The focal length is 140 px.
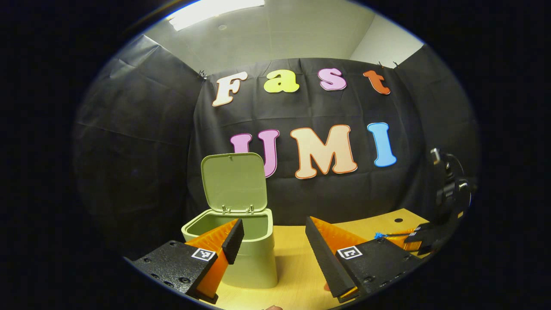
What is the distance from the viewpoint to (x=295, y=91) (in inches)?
29.45

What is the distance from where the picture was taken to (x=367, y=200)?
61.9 cm

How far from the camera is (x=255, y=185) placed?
1.250 ft

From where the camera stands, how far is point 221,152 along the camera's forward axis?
2.690ft

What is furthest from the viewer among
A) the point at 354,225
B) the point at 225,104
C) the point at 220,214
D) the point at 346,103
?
the point at 225,104

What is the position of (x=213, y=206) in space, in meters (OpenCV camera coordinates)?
(-0.194, 0.175, 0.380)

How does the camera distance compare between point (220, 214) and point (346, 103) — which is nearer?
point (220, 214)

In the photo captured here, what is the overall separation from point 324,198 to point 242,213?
0.484m

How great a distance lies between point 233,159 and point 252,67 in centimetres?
89.9

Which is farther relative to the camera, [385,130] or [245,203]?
[385,130]

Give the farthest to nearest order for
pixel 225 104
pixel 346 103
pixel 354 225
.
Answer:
1. pixel 225 104
2. pixel 346 103
3. pixel 354 225

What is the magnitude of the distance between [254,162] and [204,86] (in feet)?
3.181

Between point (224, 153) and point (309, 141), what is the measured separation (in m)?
0.508

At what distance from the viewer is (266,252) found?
205 millimetres

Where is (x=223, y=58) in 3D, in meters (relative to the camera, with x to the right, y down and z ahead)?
(-0.695, -1.513, 1.296)

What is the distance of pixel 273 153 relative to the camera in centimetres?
73.6

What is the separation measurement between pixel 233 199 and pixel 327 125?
617 mm

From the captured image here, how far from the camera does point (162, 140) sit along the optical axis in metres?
0.564

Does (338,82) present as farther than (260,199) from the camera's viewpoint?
Yes

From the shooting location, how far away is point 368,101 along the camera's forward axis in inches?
25.25

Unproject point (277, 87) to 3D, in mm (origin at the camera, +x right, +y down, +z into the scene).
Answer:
(17, -501, 767)

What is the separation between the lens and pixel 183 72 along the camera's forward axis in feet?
2.061

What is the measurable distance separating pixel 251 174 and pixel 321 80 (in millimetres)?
790
